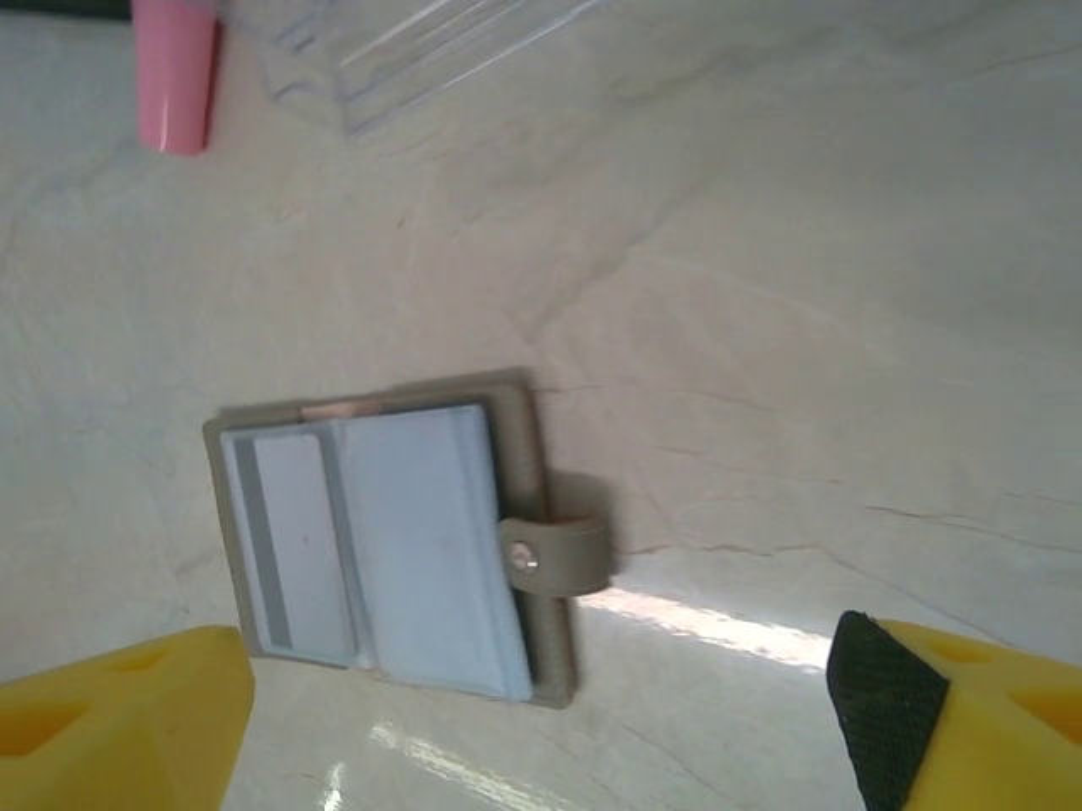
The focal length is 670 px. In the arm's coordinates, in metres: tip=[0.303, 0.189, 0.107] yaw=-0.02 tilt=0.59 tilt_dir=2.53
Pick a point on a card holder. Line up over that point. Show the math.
Card holder: pixel (398, 543)
Going straight down, the gripper lands at: (719, 490)
Error right in the image ≈ -0.104 m
Error up in the image ≈ -0.028 m
Image right, in the arm's axes = (cos(yaw), sin(yaw)) = (cos(-0.02), sin(-0.02)) = (1.000, -0.020)
Image up, in the arm's axes = (-sin(yaw), cos(yaw)) = (0.020, 1.000)
Move = error right × image right + error up × image up = -0.104 × (1.000, -0.020) + (-0.028) × (0.020, 1.000) = (-0.105, -0.026) m
Target = tip + move = (0.303, 0.189) + (-0.105, -0.026) = (0.198, 0.163) m
Distance to move = √((-0.105)² + (-0.026)²) = 0.108 m
Lined up before moving (within 0.02 m)? 0.108 ≥ 0.02, so no
